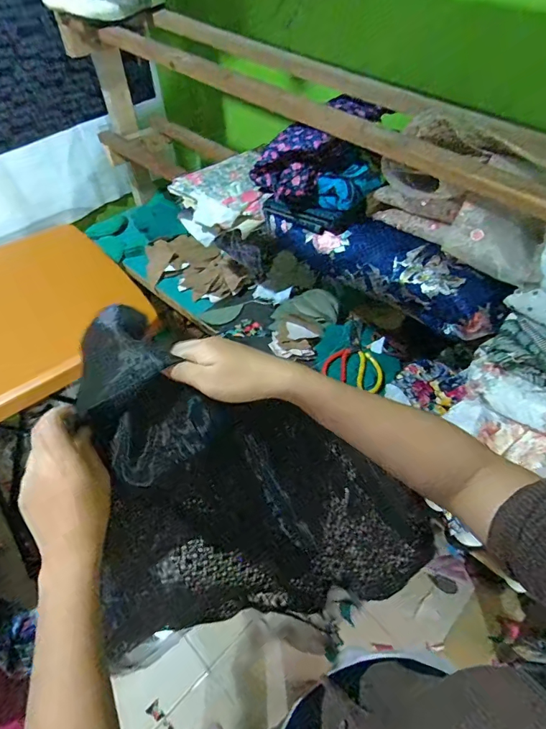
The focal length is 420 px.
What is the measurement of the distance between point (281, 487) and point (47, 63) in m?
1.071

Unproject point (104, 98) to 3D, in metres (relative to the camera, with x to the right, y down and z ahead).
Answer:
(-0.427, -0.674, 1.064)

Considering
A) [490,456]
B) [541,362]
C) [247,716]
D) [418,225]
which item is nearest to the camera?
[490,456]

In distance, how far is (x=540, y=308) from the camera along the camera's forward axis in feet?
1.826

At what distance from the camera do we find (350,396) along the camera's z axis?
14.89 inches

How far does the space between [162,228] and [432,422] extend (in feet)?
3.242

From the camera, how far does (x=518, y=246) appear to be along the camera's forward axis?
0.552m

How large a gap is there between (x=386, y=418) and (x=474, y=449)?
0.077m

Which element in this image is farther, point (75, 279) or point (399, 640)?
point (399, 640)

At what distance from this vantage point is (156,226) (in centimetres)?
115.4

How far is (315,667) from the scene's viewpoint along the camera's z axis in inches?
40.43

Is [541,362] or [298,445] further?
[298,445]

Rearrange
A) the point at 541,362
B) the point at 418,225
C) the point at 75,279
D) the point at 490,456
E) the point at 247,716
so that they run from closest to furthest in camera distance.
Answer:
the point at 490,456 → the point at 541,362 → the point at 418,225 → the point at 75,279 → the point at 247,716

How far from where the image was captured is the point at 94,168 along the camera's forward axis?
1167 millimetres

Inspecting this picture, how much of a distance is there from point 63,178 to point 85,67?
10.43 inches

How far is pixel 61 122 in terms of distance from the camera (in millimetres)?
1042

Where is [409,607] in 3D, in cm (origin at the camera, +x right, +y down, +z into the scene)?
(37.1, 66.2, 114.3)

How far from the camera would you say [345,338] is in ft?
3.088

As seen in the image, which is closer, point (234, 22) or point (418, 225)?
point (418, 225)

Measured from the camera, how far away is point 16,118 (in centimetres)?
97.5

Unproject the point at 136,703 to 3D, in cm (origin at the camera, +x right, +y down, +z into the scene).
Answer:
(-33.3, 82.3, 102.1)

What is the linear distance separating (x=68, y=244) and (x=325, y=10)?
0.749 metres

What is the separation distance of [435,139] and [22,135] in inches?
36.99
